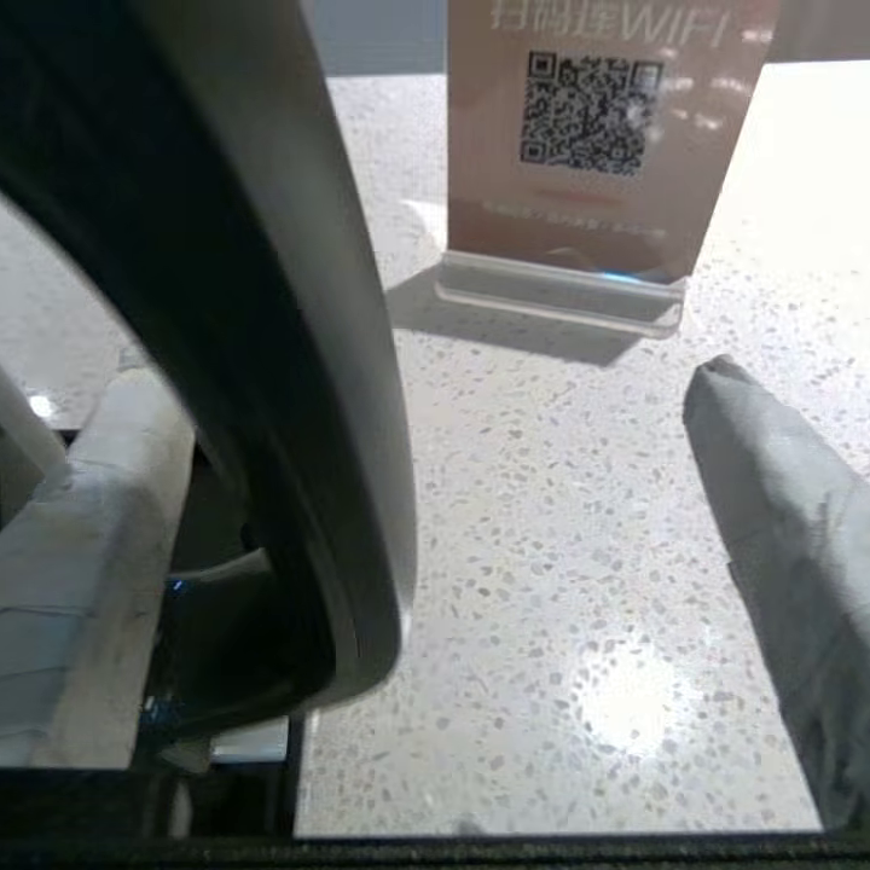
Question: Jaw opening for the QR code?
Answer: ~4.3 centimetres.

